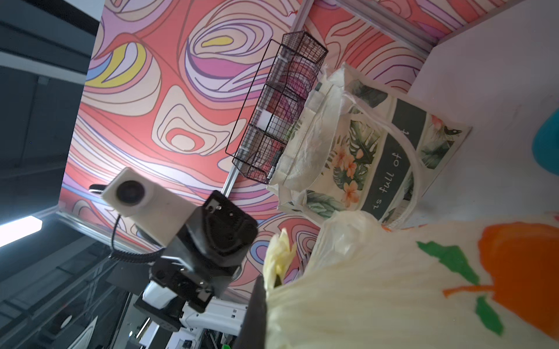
**Question:** Any idea how far the surface at (x=295, y=33) is from the surface at (x=456, y=169)?
1) 32 inches
2) 93 inches
3) 54 inches
4) 18 inches
**Answer:** 4

**Question:** how far is it the surface at (x=224, y=172) to the surface at (x=306, y=250)
1) 16 inches
2) 9 inches
3) 5 inches
**Answer:** 1

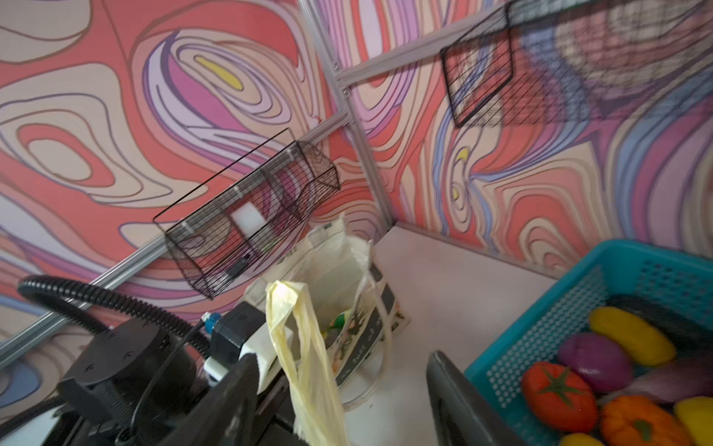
**Question:** Any idea how far the surface at (x=573, y=146) is from the surface at (x=259, y=146)?
1) 24 inches
2) 195 inches
3) 48 inches
4) 97 inches
**Answer:** 1

**Question:** how far is it the surface at (x=71, y=425) to the surface at (x=585, y=77)
1) 14 inches
2) 26 inches
**Answer:** 2

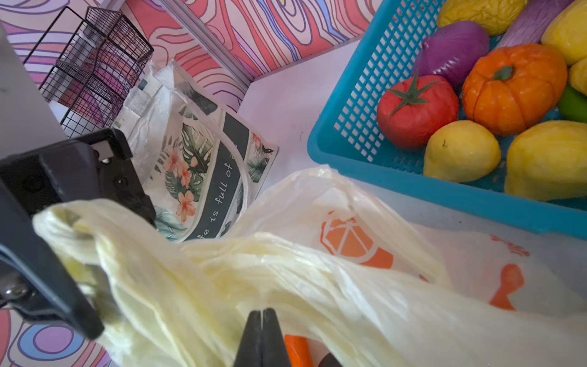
**Question:** Any idea how far the surface at (x=17, y=221) is from the surface at (x=479, y=45)?
1) 7 inches
2) 10 inches
3) 15 inches
**Answer:** 3

**Question:** how far is it the surface at (x=343, y=79) to the surface at (x=147, y=176)
1) 18 inches
2) 10 inches
3) 6 inches
**Answer:** 2

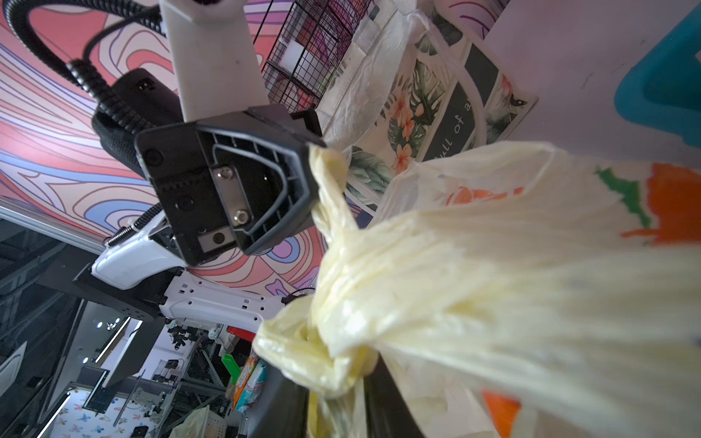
**Question:** Any idea how far the surface at (x=490, y=85) is from the surface at (x=522, y=18)?
1) 5 inches
2) 11 inches
**Answer:** 2

**Question:** how far is it the surface at (x=232, y=215) to the surface at (x=356, y=164)
1) 8 inches
2) 4 inches
**Answer:** 1

